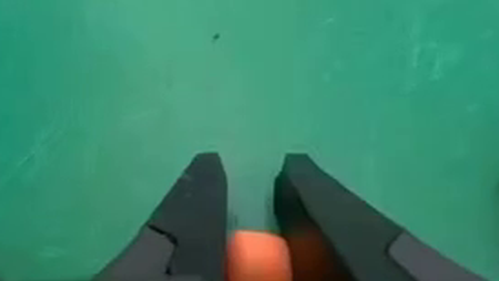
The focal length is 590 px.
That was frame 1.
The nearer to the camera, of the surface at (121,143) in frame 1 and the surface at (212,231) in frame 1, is the surface at (212,231) in frame 1.
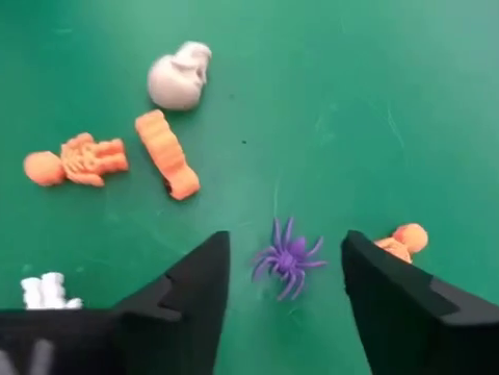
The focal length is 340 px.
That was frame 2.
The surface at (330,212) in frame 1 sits 83 millimetres from the camera.
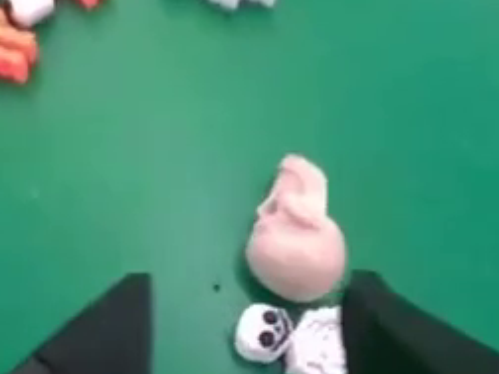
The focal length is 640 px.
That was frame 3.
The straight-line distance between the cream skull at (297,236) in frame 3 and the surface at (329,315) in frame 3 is 19 millimetres.
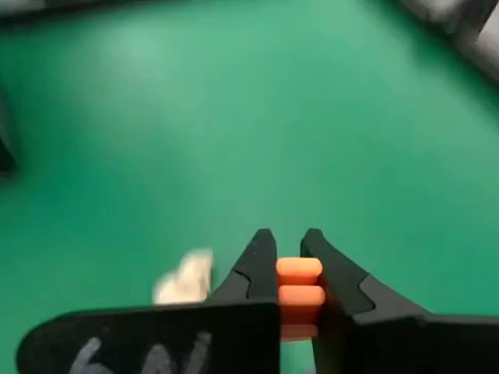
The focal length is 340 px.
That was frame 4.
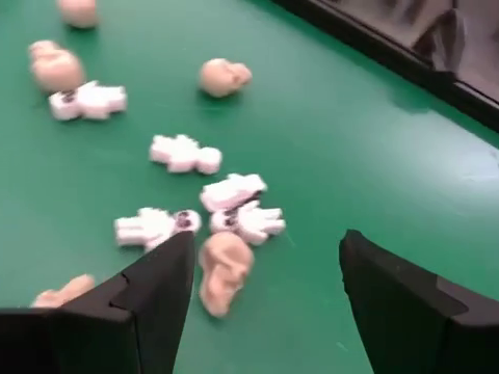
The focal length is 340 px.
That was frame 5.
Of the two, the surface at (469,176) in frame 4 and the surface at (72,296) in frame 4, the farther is the surface at (469,176) in frame 4.
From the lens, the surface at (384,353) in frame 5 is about 81 millimetres away.
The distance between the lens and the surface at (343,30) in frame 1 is 128 millimetres.
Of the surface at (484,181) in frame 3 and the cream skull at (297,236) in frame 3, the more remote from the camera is the surface at (484,181) in frame 3.
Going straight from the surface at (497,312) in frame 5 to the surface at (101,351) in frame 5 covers 66 millimetres.
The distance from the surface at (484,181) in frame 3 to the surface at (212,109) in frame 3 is 69 millimetres.
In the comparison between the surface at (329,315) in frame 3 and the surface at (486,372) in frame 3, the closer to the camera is the surface at (486,372) in frame 3.
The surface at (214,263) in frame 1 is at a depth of 68 millimetres.
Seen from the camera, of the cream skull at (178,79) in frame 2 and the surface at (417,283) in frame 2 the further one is the cream skull at (178,79) in frame 2.
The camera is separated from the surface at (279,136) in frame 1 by 118 millimetres.
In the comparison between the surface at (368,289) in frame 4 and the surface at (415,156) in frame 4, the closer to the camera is the surface at (368,289) in frame 4.
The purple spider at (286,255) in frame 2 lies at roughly 142 millimetres from the camera.
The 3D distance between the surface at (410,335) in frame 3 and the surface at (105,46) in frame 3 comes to 110 millimetres.
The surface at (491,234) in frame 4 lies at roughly 183 millimetres from the camera.
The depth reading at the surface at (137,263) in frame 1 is 66 millimetres.
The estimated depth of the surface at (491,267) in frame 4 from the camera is 172 millimetres.
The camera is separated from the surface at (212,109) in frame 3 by 159 millimetres.
